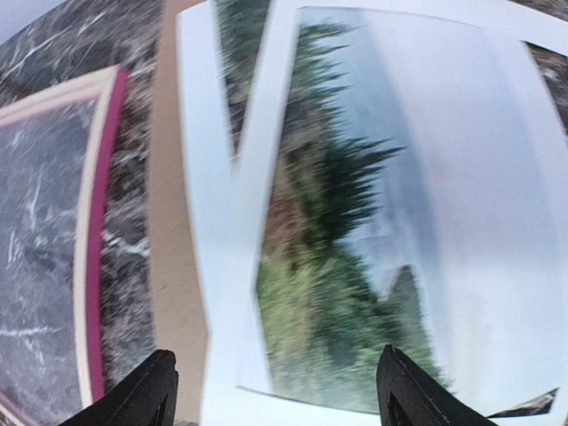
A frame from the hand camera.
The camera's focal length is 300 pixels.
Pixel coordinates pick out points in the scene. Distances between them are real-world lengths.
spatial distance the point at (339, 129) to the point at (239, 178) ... 7.8 centimetres
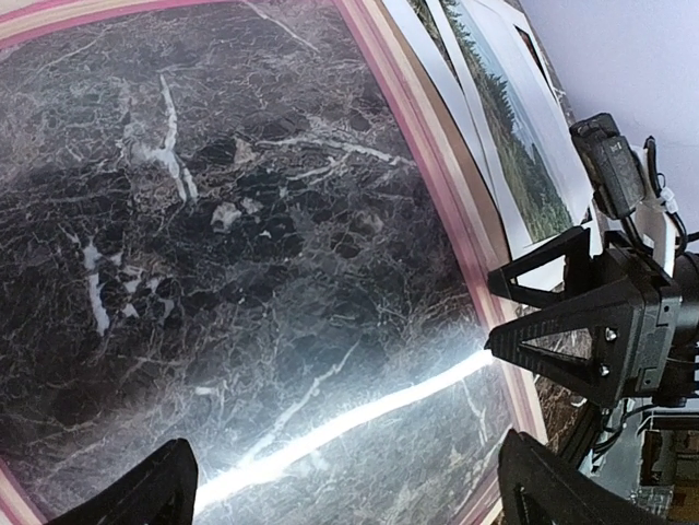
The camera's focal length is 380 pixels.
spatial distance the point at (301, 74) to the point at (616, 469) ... 74.3 centimetres
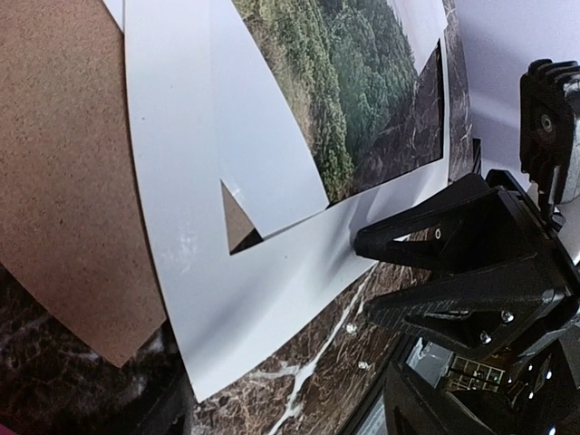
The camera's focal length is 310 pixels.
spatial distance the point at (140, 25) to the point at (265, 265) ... 8.7 centimetres
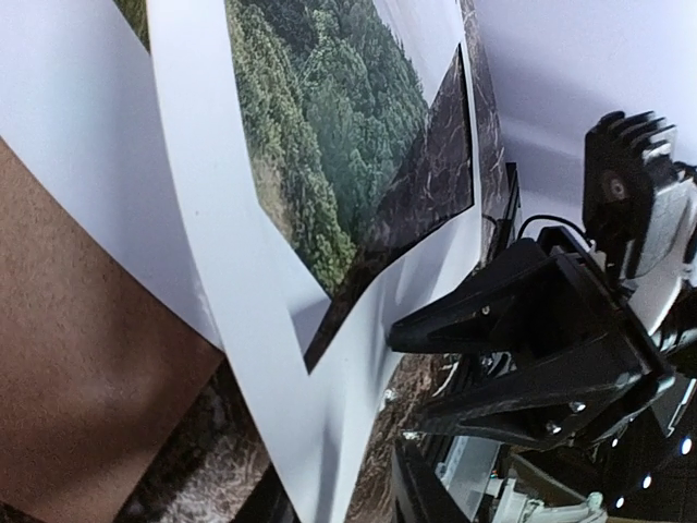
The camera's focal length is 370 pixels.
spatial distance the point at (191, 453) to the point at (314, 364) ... 4.9 centimetres
